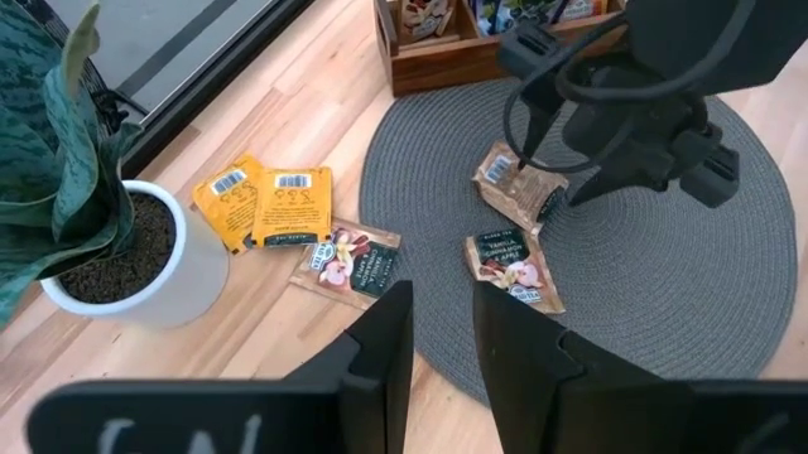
Please report the left/right offset of the white pot located at (191, 270) from the gripper.
Approximately 0.160 m to the left.

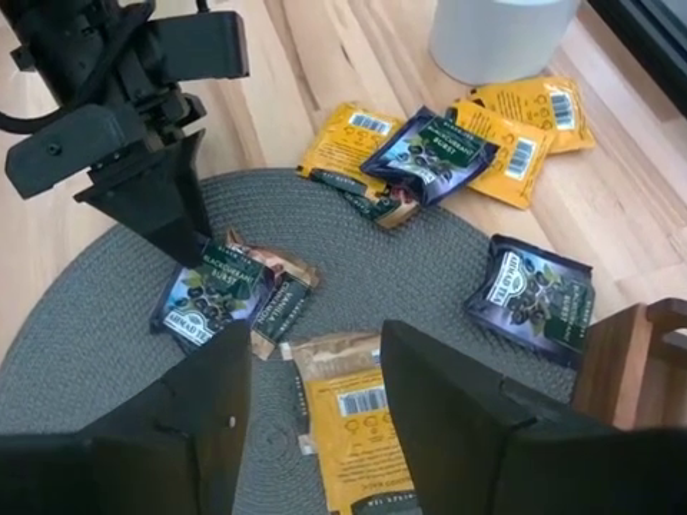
Please report the left/right offset of the yellow packet located at (359, 422) from the gripper.
Approximately 0.036 m to the right.

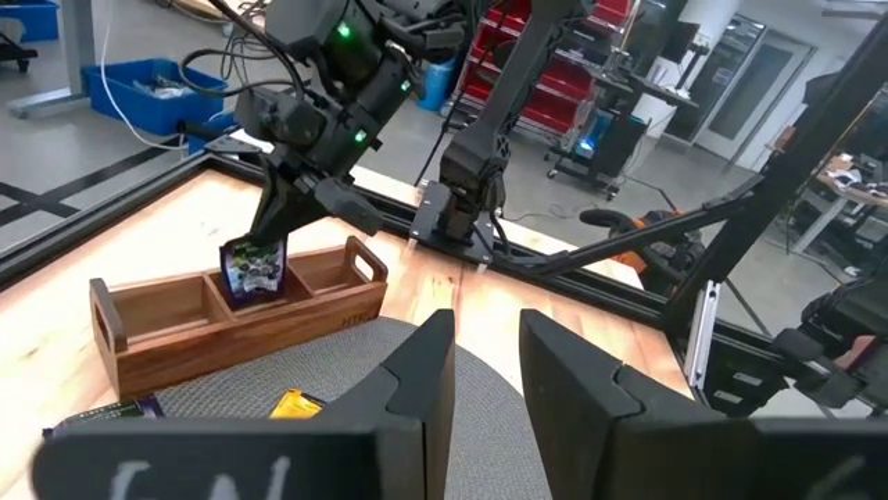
Please report the left/right offset of the dark tea packet located at (253, 268) from the gripper.
Approximately 0.188 m to the left.

